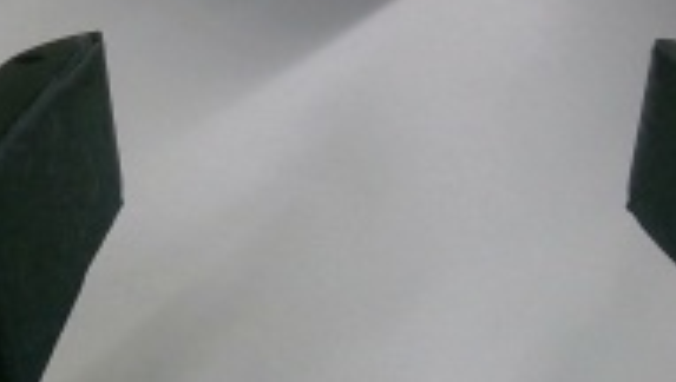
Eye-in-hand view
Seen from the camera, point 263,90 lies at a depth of 17.5 centimetres.
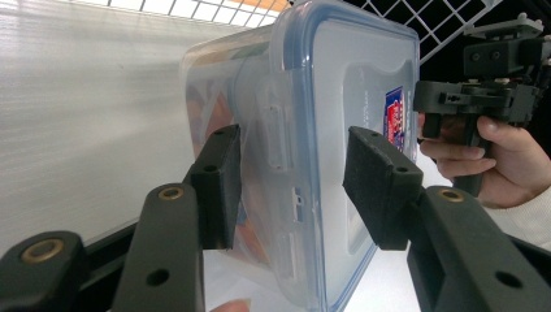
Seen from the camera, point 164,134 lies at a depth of 17.5 centimetres.
